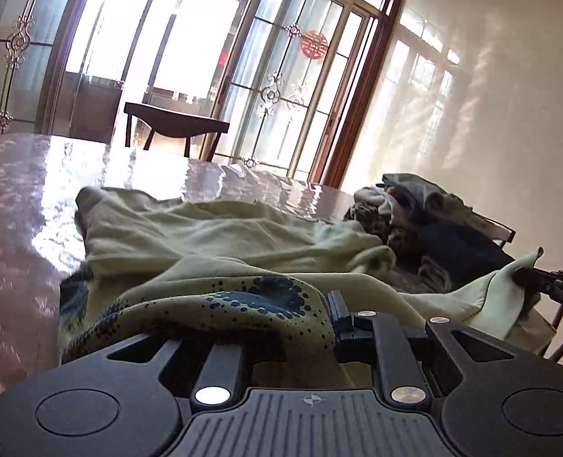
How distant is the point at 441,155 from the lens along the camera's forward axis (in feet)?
6.61

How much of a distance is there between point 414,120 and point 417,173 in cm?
41.6

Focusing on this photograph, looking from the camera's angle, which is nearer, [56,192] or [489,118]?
[56,192]

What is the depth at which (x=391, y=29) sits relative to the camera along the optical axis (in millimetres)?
2501

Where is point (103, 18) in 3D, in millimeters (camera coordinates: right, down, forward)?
(-1403, -1557, 1897)

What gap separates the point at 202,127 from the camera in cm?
136.5

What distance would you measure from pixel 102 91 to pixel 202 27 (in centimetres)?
91.4

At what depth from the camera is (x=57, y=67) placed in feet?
5.94

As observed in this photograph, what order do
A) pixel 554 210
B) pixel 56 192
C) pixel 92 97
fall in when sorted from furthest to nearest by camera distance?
pixel 92 97 → pixel 554 210 → pixel 56 192

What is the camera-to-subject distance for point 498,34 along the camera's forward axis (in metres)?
1.55

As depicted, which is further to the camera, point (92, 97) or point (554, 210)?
point (92, 97)

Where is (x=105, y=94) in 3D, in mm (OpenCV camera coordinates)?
(-1370, -1001, 2159)

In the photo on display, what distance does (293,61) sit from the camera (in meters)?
2.49

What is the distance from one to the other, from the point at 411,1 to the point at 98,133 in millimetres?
2858

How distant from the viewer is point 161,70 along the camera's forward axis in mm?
2250

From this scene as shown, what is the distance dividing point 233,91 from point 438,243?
2268 millimetres

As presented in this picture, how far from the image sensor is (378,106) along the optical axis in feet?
8.64
